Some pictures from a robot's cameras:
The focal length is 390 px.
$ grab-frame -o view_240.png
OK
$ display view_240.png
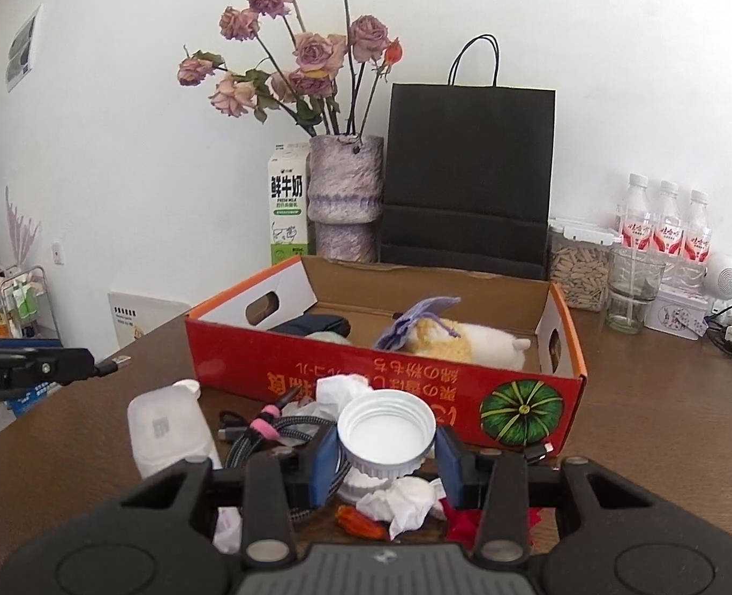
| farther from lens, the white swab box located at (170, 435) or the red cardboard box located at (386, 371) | The red cardboard box. |
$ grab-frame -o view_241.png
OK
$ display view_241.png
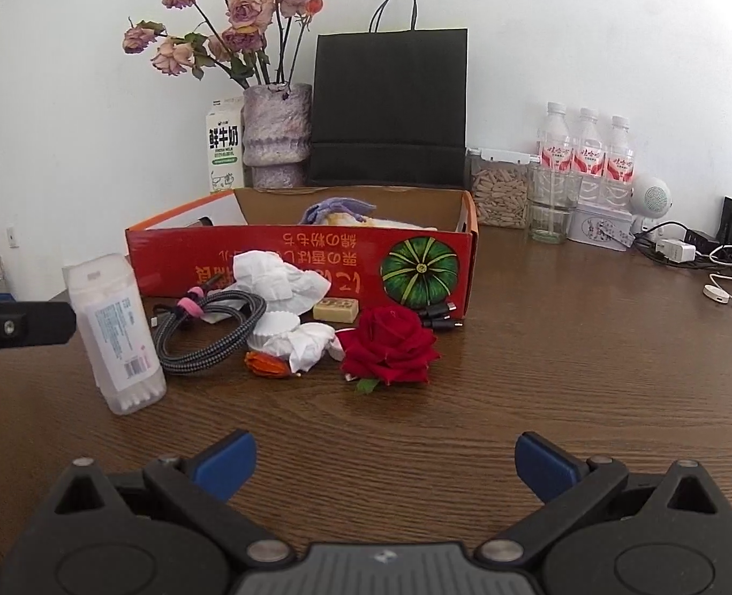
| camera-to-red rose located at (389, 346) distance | 22.3cm. |
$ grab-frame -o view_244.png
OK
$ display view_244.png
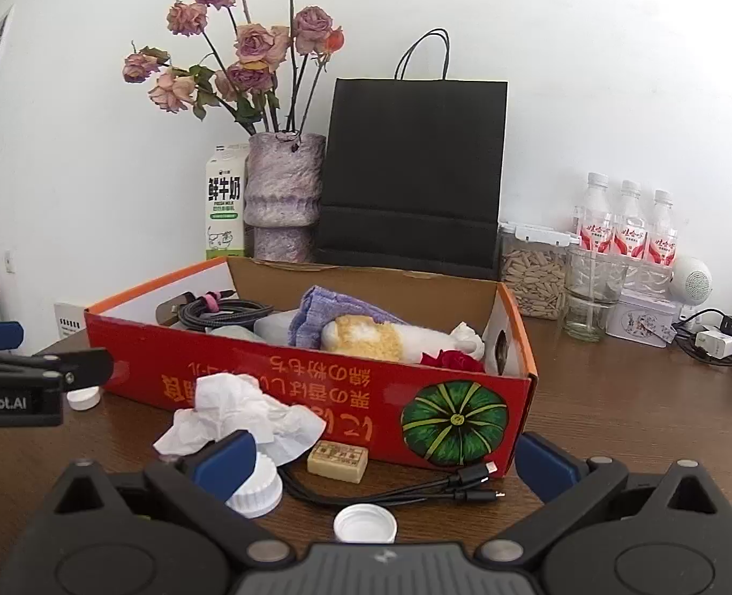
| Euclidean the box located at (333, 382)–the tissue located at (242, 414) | 5.4cm. |
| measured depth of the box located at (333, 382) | 21.6cm. |
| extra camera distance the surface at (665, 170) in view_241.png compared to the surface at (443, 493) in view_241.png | 42.2cm. |
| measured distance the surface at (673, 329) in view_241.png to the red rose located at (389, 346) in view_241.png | 28.8cm. |
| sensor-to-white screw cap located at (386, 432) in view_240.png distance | 14.0cm. |
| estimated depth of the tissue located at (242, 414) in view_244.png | 20.5cm. |
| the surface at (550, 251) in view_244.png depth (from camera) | 50.2cm. |
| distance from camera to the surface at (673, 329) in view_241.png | 29.6cm. |
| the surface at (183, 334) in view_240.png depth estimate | 46.9cm. |
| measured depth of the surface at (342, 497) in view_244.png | 19.1cm. |
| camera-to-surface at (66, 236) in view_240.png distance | 116.6cm. |
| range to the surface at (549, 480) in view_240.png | 8.2cm. |
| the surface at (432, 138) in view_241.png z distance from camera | 58.4cm. |
